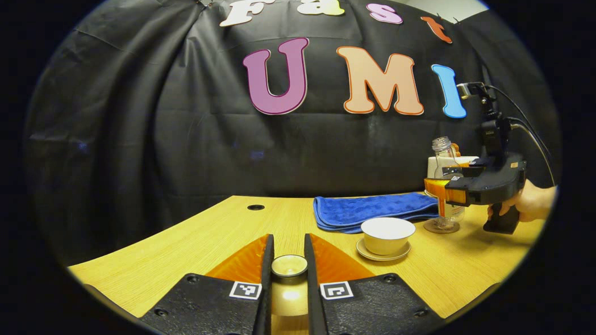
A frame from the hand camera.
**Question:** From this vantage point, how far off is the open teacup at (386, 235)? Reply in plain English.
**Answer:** The depth is 23.0 centimetres.

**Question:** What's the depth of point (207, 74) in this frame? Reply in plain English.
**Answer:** It's roughly 57.3 centimetres from the lens.

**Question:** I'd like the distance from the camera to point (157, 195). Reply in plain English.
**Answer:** About 50.5 centimetres from the camera.

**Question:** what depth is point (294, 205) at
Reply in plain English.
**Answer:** About 57.1 centimetres.

